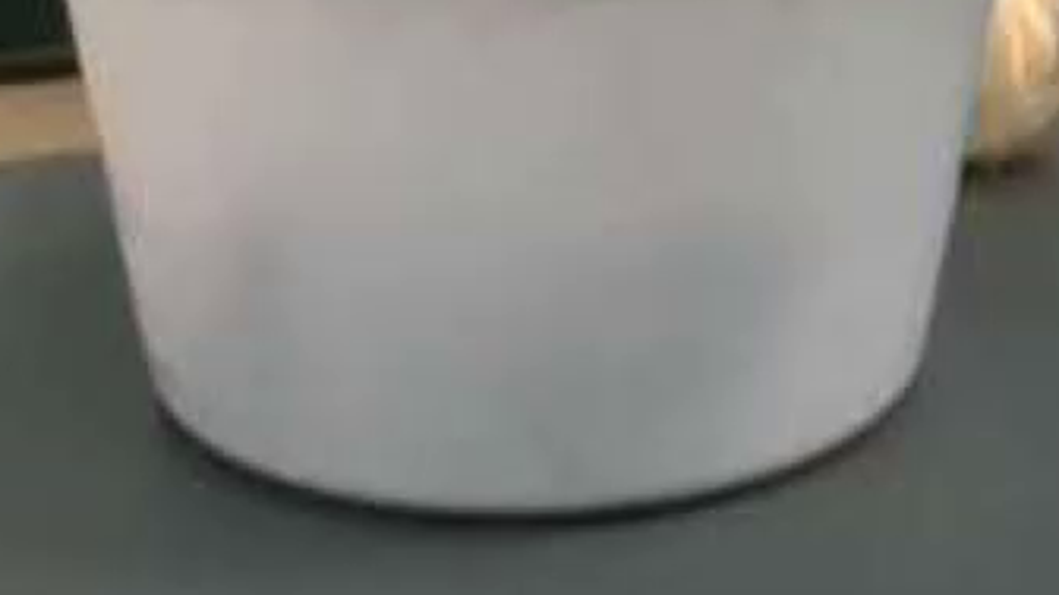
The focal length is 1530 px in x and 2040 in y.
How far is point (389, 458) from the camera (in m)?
0.298
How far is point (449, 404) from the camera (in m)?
0.291
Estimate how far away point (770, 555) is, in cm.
29.3
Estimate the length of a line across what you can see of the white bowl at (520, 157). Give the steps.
Actual size ~ 17.5 cm
Opposite edges: (111, 185), (966, 128)
Apparent size = sqrt((966 - 111)**2 + (185 - 128)**2) = 857 px
